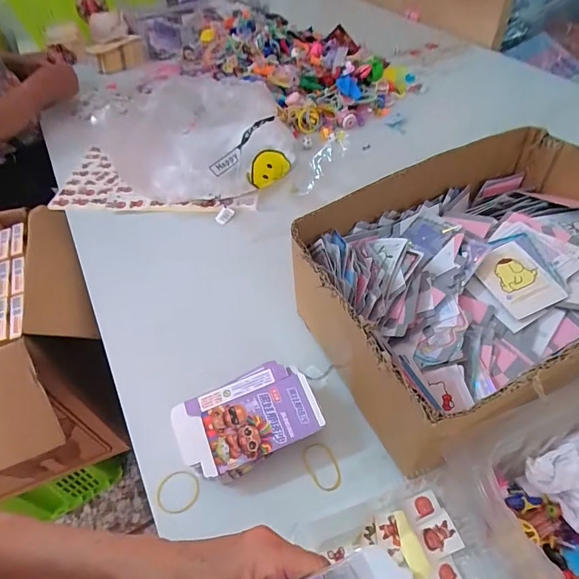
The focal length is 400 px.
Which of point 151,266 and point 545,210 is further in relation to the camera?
point 151,266

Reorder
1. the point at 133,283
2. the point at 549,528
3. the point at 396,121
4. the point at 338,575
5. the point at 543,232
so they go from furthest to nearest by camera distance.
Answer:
the point at 396,121
the point at 133,283
the point at 543,232
the point at 549,528
the point at 338,575

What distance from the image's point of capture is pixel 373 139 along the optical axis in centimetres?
84.2

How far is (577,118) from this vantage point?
1049 mm

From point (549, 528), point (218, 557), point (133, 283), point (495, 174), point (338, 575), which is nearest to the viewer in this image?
point (338, 575)

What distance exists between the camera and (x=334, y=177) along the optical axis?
0.76 meters

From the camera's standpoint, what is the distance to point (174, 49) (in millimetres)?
1127

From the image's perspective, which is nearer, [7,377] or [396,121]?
[7,377]

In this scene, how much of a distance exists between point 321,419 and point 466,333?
17.9cm

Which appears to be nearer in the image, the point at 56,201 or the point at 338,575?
the point at 338,575

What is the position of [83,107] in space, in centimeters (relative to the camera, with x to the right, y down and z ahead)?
(-48.3, -42.6, 94.1)

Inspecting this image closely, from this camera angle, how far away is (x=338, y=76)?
956mm

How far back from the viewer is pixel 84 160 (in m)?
0.84

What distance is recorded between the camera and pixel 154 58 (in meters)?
1.14

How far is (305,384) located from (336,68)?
2.730 ft

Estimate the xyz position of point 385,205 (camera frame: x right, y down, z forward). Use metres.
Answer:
(0.124, -0.109, 0.521)

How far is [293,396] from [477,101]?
100.2 cm

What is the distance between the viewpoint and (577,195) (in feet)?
1.73

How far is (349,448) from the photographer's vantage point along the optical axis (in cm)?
45.6

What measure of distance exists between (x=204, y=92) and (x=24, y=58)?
53.6cm

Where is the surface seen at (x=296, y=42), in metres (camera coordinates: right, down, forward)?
(0.018, -0.624, 1.014)

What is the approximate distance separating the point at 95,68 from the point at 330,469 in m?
1.16

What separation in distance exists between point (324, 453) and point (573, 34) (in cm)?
170.0
